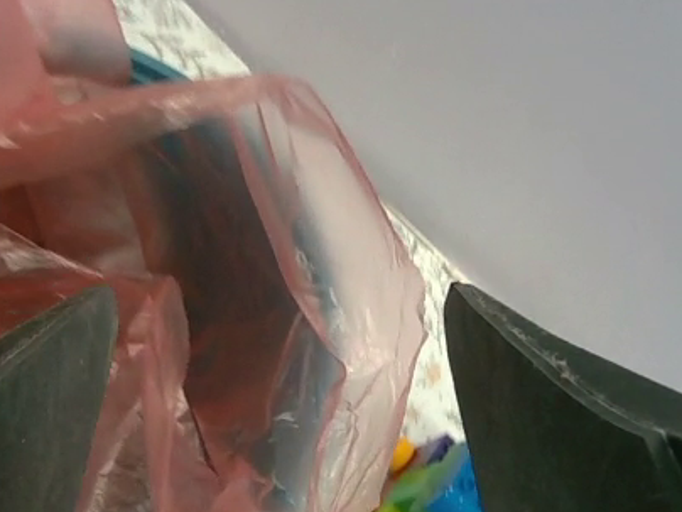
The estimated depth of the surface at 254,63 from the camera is 66.4 centimetres.
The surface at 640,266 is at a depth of 57.2 centimetres.
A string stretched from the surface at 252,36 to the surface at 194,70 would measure 7.1 centimetres.
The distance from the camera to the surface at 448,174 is 62.7 centimetres.
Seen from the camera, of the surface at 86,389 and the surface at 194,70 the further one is the surface at 194,70.
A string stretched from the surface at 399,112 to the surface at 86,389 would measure 52.5 centimetres.
